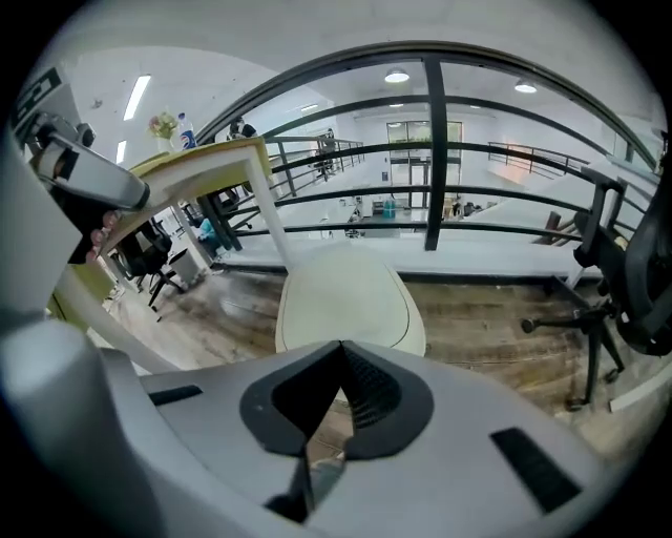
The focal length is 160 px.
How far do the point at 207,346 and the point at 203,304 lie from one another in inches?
15.73

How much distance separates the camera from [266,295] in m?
0.88

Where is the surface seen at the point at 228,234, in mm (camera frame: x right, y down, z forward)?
(-939, -250, 1162)

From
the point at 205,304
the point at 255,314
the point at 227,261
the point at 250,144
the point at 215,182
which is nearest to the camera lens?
the point at 250,144

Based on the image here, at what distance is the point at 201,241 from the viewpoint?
112.5cm

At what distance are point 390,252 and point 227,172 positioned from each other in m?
0.84

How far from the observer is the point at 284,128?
55.7 cm

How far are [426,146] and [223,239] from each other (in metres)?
1.52

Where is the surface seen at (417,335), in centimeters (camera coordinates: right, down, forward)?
(10.1, 9.3, 18.5)

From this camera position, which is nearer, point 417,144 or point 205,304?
point 417,144

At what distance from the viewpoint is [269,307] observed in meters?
0.80

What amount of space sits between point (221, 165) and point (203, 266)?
4.096 ft

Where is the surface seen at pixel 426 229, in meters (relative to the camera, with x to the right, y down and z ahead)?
(0.408, -0.165, 0.683)

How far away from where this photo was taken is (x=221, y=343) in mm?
648

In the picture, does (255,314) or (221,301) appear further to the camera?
(221,301)

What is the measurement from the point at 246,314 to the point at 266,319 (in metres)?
0.15

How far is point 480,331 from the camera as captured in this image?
0.47m

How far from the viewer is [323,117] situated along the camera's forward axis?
502mm

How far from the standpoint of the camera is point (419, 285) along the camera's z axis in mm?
713

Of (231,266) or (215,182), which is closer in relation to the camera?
(215,182)

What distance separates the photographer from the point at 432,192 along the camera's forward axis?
57.4 cm

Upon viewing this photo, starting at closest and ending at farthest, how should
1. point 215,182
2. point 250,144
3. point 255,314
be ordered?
point 250,144, point 215,182, point 255,314

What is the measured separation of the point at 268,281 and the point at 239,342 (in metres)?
0.43
